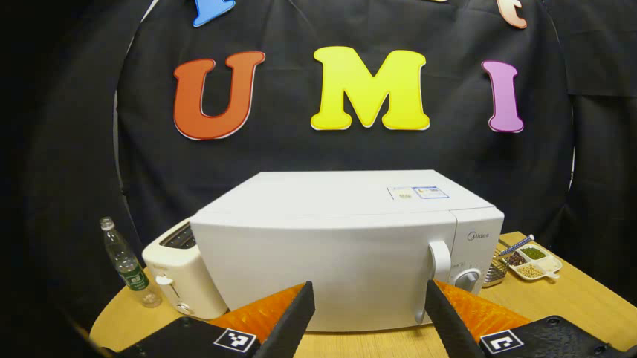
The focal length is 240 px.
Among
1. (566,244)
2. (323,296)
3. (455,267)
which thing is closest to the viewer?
(455,267)

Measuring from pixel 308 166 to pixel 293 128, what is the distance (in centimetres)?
12.3

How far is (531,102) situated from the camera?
55.0 cm

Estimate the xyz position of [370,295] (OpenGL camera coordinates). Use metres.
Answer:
(0.059, -0.173, -0.269)

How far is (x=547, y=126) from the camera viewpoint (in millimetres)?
553

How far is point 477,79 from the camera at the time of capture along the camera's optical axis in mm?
568

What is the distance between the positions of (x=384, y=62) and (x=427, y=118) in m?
0.23

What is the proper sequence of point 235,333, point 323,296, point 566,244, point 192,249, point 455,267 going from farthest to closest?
point 566,244 > point 192,249 > point 323,296 > point 455,267 > point 235,333

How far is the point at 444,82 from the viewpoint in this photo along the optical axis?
23.29 inches

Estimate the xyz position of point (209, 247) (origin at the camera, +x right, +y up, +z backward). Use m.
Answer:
(-0.143, -0.094, -0.268)

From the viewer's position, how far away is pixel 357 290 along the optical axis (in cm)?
26.8

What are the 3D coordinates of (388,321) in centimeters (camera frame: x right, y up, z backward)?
(9.0, -24.6, -28.7)

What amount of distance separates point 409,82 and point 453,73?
0.16 m

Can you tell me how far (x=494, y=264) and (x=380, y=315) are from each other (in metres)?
0.29

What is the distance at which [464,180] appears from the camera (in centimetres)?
63.9

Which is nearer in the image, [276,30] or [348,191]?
[348,191]

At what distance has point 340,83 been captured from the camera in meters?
0.61

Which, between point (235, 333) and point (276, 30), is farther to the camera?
point (276, 30)

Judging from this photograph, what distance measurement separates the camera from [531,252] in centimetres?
39.2

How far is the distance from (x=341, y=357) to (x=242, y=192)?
330 mm

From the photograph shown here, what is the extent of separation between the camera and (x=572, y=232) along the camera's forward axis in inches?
20.35

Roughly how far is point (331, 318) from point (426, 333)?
0.538 feet

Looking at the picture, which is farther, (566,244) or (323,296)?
(566,244)
